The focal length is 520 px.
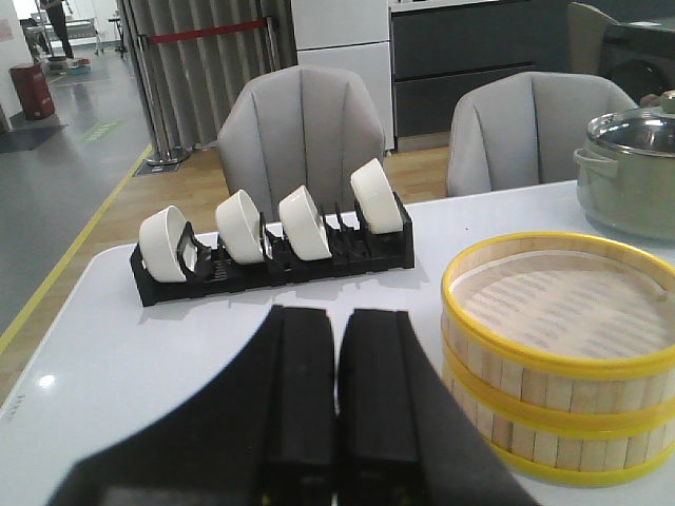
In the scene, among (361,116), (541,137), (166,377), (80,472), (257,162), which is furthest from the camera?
(257,162)

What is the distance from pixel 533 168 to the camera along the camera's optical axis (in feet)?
3.86

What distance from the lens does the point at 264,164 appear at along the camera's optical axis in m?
1.62

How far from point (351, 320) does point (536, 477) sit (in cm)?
42.7

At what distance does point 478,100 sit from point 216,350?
804mm

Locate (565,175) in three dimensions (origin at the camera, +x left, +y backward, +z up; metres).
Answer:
(-0.508, -1.162, 0.121)

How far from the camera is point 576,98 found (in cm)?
114.5

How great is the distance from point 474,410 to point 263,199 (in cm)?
123.6

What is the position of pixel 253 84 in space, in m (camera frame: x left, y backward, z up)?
(0.259, -1.586, 0.443)

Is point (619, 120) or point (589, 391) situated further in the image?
point (619, 120)

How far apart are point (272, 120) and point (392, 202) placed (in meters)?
0.95

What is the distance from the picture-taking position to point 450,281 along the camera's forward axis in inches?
20.76

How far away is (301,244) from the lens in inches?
29.35

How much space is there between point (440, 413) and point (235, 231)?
0.68 m

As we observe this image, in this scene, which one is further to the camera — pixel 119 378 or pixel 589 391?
pixel 119 378

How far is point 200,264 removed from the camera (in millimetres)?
800

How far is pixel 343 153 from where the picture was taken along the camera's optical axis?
157.5 centimetres

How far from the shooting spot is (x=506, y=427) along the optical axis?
44.7 cm

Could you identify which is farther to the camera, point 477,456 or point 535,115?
point 535,115

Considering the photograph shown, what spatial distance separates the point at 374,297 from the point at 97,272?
1.558 ft

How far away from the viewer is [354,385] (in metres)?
0.09

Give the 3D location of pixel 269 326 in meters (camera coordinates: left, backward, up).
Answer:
(0.014, -0.104, -0.019)

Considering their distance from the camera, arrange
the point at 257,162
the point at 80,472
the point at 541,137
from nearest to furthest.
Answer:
the point at 80,472
the point at 541,137
the point at 257,162
